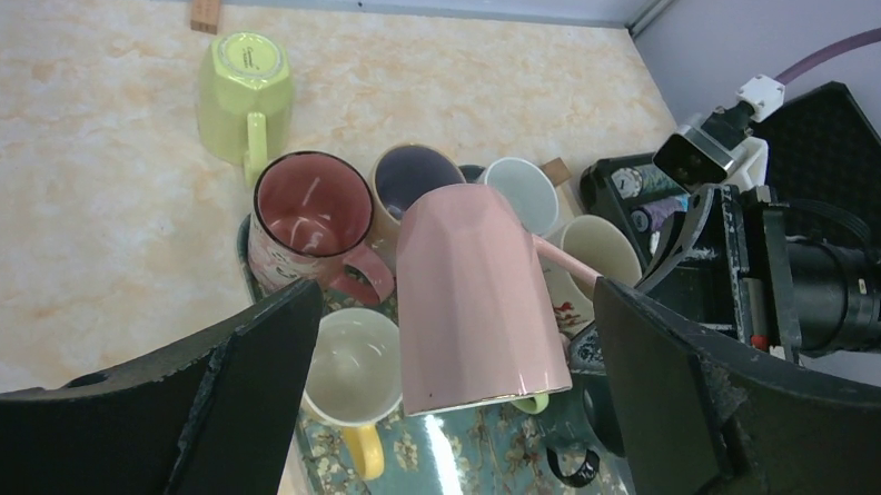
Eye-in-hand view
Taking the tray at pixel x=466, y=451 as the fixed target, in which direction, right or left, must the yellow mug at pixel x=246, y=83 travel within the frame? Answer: right
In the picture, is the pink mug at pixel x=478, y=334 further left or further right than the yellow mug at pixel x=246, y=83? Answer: right
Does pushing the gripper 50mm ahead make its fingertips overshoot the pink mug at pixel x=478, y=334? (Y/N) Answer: Y
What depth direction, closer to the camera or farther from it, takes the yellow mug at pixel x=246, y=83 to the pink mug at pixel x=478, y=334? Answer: closer
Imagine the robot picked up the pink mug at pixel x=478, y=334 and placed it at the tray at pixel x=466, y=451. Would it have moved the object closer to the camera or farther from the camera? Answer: farther
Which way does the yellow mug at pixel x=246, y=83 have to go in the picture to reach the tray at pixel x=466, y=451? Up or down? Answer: down
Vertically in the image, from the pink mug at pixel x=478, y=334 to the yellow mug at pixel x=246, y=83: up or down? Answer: up
